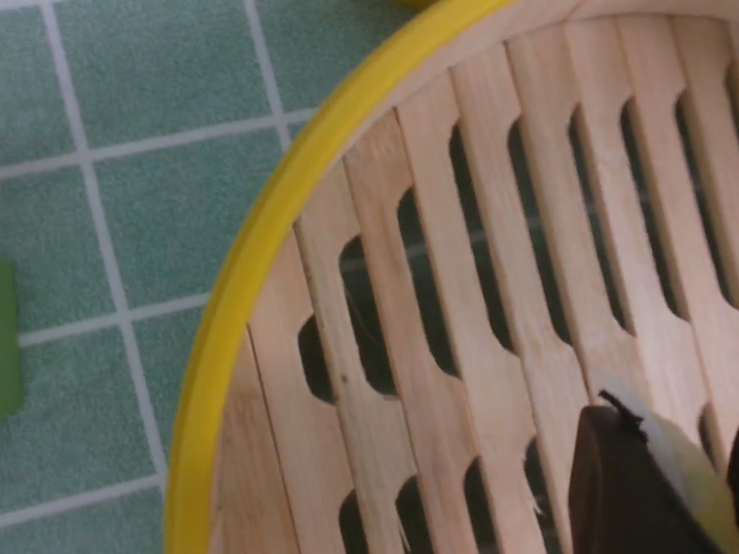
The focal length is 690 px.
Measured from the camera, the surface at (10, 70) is 179 millimetres away.
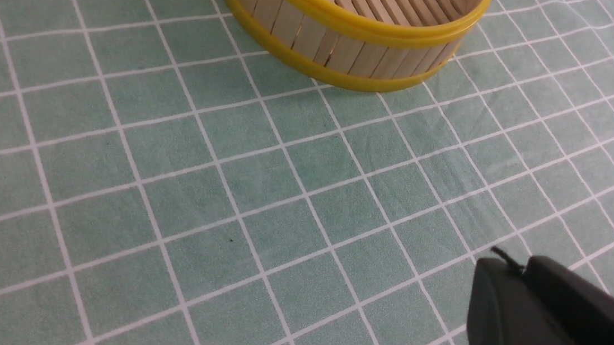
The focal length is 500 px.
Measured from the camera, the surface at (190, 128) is 333 millimetres away.
